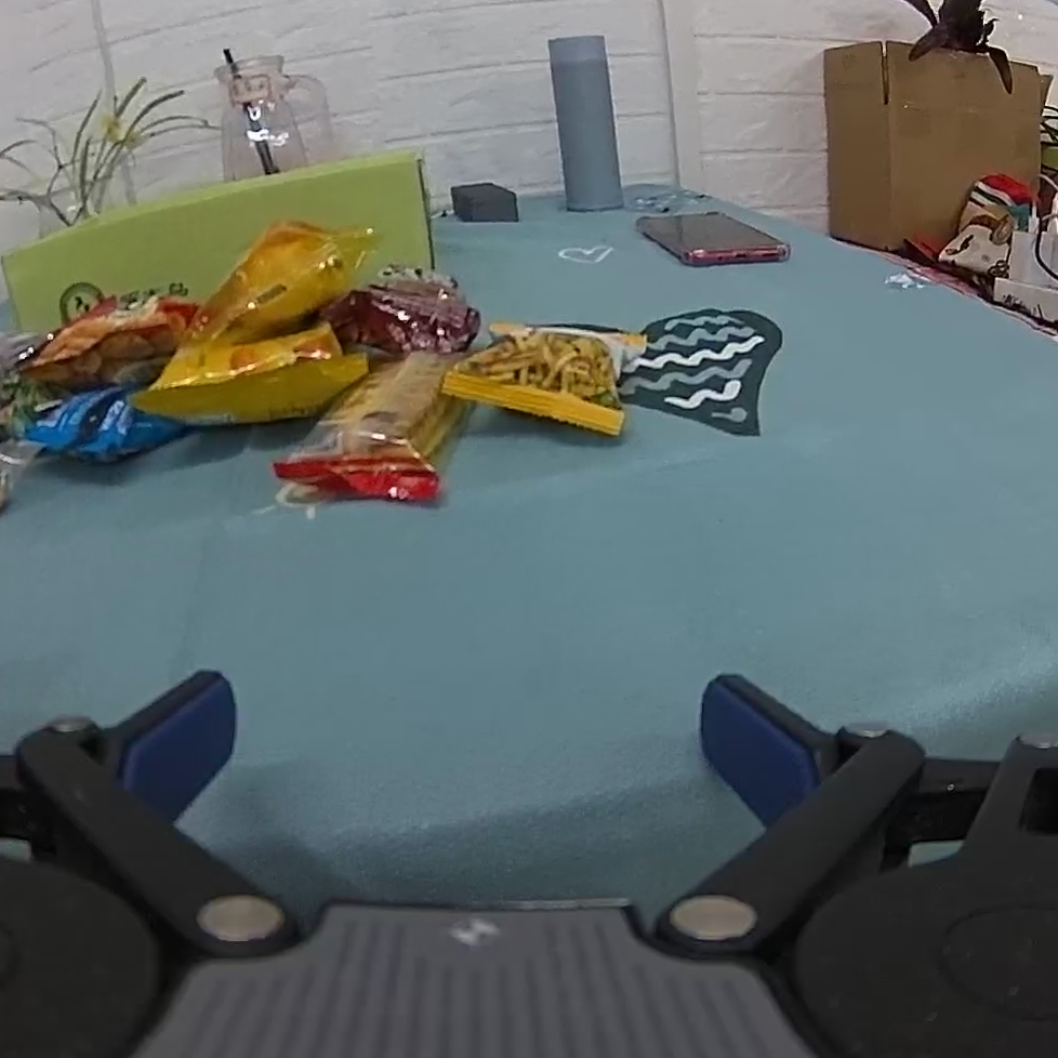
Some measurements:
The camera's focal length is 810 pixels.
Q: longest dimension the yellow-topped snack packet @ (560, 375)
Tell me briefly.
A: Probably 56 millimetres.
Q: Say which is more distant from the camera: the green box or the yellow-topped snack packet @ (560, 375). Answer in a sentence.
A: The farther one is the green box.
